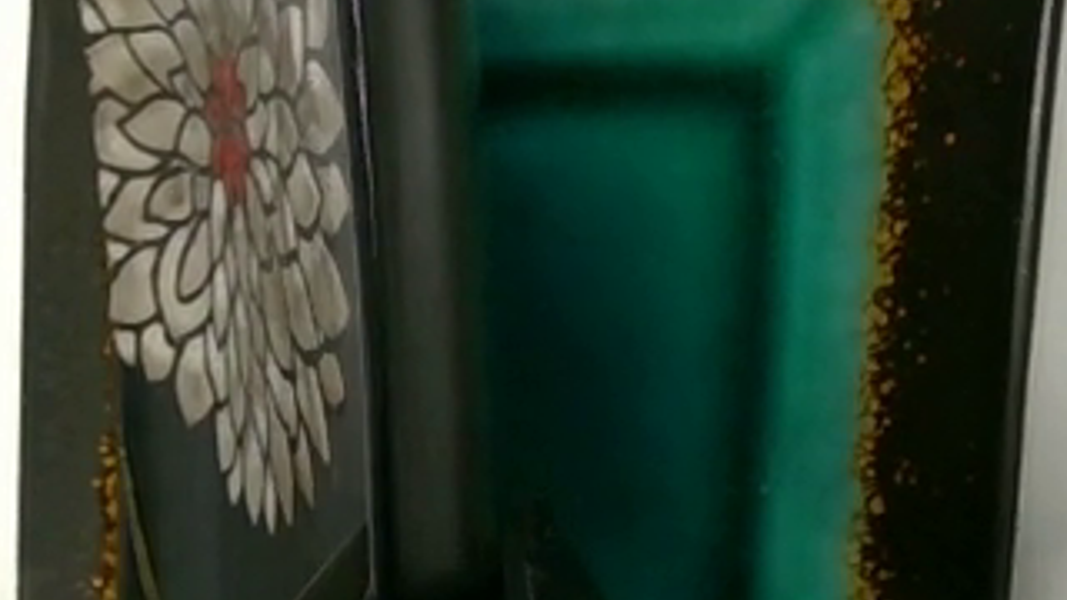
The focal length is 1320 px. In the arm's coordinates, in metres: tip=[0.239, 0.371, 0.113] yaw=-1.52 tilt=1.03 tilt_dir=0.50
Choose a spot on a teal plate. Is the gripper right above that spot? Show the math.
Teal plate: pixel (708, 321)
Going straight down, the gripper lands at: (713, 493)
Gap right in the picture ≈ 0.000 m
Gap up in the picture ≈ 0.026 m
Picture right, in the arm's axes = (cos(yaw), sin(yaw)) = (cos(-1.52), sin(-1.52)) = (0.051, -0.999)
Picture up, in the arm's axes = (-sin(yaw), cos(yaw)) = (0.999, 0.051)
Move = gap right × picture right + gap up × picture up = 0.000 × (0.051, -0.999) + 0.026 × (0.999, 0.051) = (0.026, 0.001) m
Target = tip + move = (0.239, 0.371) + (0.026, 0.001) = (0.265, 0.372) m
Distance to move = √(0.026² + 0.001²) = 0.026 m
Lined up (within 0.02 m)? 0.026 ≥ 0.02, so no
